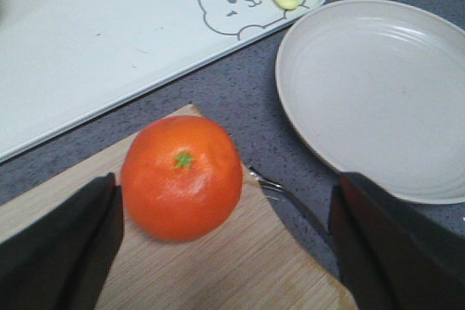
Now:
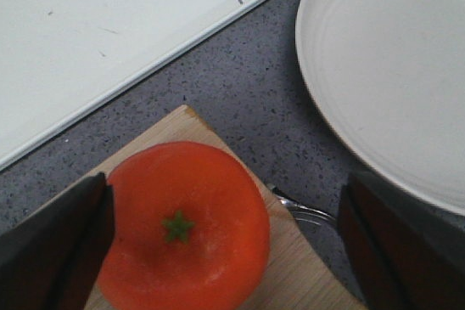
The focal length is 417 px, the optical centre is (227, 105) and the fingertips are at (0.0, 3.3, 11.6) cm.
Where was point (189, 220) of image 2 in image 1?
[191, 157]
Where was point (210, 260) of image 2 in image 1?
[203, 181]
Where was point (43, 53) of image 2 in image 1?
[90, 61]
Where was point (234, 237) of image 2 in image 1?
[218, 170]
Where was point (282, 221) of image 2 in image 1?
[252, 187]
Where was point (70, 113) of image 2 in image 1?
[107, 102]
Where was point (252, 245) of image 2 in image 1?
[229, 178]
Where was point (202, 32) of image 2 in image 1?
[208, 56]
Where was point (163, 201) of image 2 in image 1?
[175, 145]
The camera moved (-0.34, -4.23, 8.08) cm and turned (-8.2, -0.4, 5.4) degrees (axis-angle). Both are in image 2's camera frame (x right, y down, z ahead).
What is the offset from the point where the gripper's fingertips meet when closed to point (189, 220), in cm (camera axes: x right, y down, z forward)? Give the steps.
In image 1: (191, 157)
Lens distortion: small
With the camera's turn undone = (191, 157) rotated by (8.2, 0.4, -5.4) degrees = (196, 100)
Disparity in y = 100 - 220 = -120 px
Pixels from centre = 100 - 105 = -5 px
Depth = (focal length * move down - pixels from centre * move ahead) / disparity = (417 * (-4.23) - (-5) * 8.08) / (-120) = (-1763.91 - (-40.4)) / (-120) = -1723.51 / (-120) = 14.4 cm
Right of the camera = (x - centre x) * depth / focal length = (189 - 227) * 14.4 / 417 = -1.3 cm
Down from the camera = (y - centre y) * depth / focal length = (220 - 105) * 14.4 / 417 = 4.0 cm
Offset = (right, down, depth) - fingertips = (-1.3, 4.0, 14.4) - (0.0, 3.3, 11.6) = (-1.3, 0.7, 2.8) cm
Between the fingers? no
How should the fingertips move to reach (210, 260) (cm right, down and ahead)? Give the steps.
In image 1: (203, 181)
Lens distortion: small
With the camera's turn undone = (203, 181) rotated by (8.2, 0.4, -5.4) degrees = (211, 122)
Disparity in y = 122 - 260 = -138 px
Pixels from centre = 122 - 105 = 17 px
Depth = (focal length * move down - pixels from centre * move ahead) / disparity = (417 * (-4.23) - 17 * 8.08) / (-138) = (-1763.91 - 137.36) / (-138) = -1901.27 / (-138) = 13.8 cm
Right of the camera = (x - centre x) * depth / focal length = (210 - 227) * 13.8 / 417 = -0.6 cm
Down from the camera = (y - centre y) * depth / focal length = (260 - 105) * 13.8 / 417 = 5.1 cm
Offset = (right, down, depth) - fingertips = (-0.6, 5.1, 13.8) - (0.0, 3.3, 11.6) = (-0.6, 1.8, 2.2) cm
Between the fingers? no
